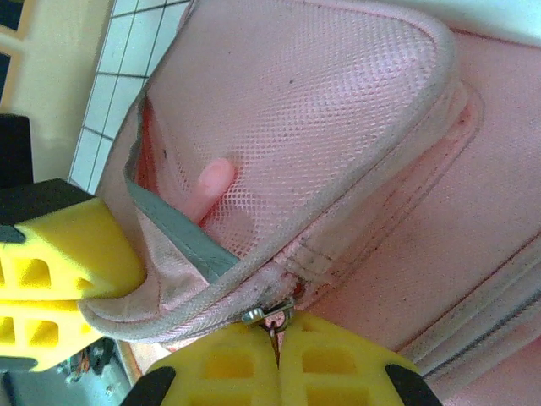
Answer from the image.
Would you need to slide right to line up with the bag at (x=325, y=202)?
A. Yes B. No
A.
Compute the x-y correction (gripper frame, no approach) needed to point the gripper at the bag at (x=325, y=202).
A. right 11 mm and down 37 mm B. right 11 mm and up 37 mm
B.
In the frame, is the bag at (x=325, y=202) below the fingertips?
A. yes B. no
B.
